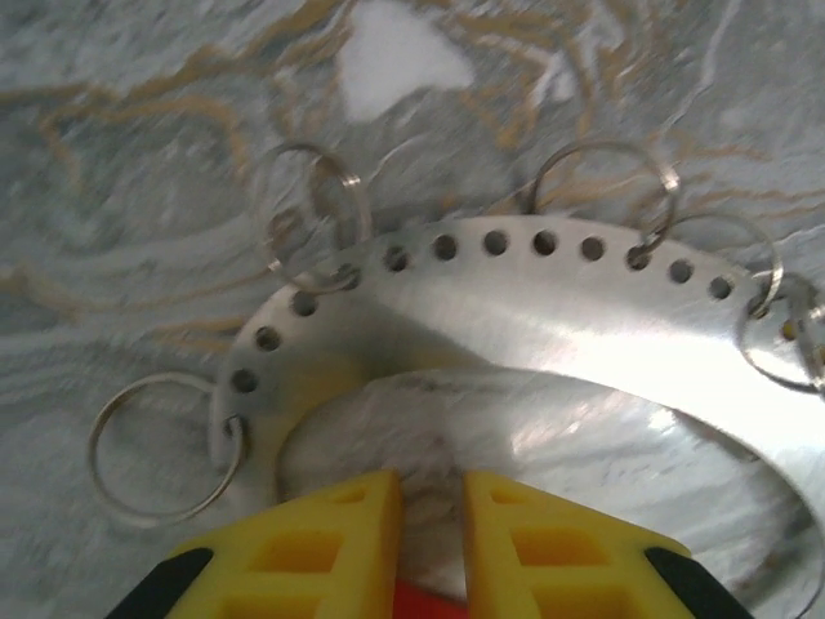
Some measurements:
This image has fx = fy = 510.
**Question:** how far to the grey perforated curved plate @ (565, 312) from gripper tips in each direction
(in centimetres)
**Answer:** right 2.4; up 3.3; forward 1.2

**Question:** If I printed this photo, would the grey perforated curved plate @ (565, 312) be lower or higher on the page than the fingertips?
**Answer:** higher

